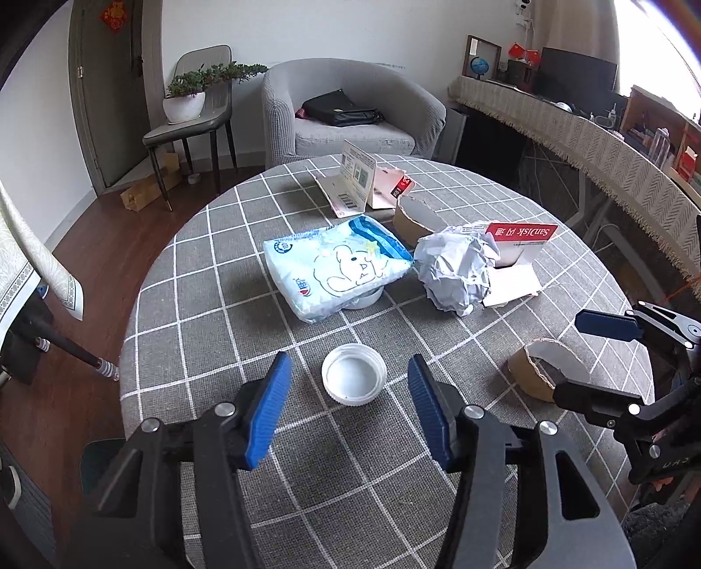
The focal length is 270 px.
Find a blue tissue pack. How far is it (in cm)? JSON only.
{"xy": [337, 265], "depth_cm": 14.4}
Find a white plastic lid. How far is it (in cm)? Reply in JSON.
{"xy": [354, 374], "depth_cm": 13.1}
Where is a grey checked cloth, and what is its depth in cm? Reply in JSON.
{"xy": [219, 306], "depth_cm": 15.4}
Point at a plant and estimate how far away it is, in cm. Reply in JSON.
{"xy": [188, 96], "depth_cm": 81.7}
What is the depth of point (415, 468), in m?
0.10
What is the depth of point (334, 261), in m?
0.14
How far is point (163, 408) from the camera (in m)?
0.11
